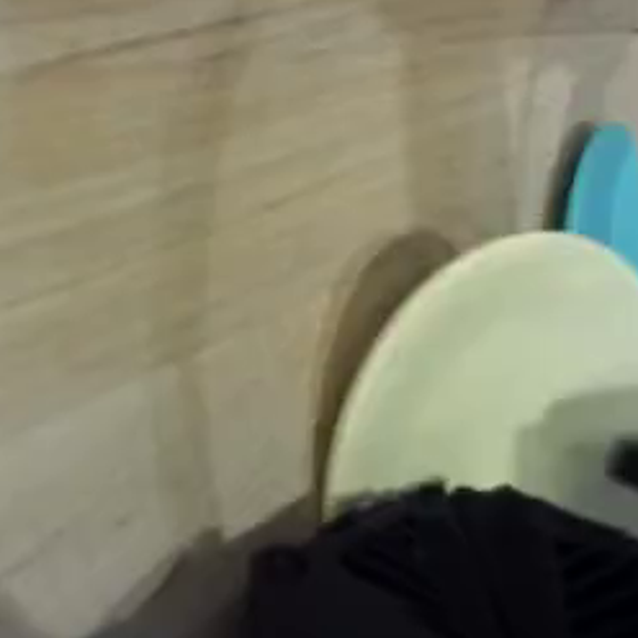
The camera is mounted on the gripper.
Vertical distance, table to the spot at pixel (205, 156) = 0 millimetres
